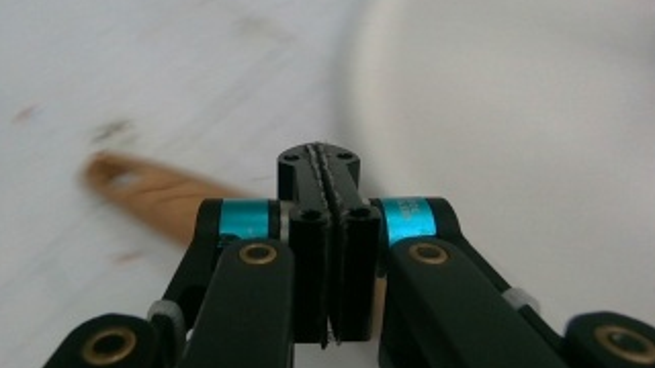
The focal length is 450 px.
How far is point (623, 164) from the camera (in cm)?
11.5
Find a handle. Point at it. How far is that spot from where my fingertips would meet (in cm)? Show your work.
Where the fingertips would meet: at (304, 190), depth ≈ 11.2 cm
Handle: at (152, 197), depth ≈ 15.7 cm
Forward = object depth − fingertip depth = 15.7 − 11.2 = 4.5 cm
Right of the fingertips ≈ -5.0 cm
Down from the fingertips ≈ 0.5 cm
Distance = √(forward² + right² + down²) = √(4.5² + (-5.0)² + 0.5²) = 6.7 cm
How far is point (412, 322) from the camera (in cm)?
6.3
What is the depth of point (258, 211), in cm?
8.3
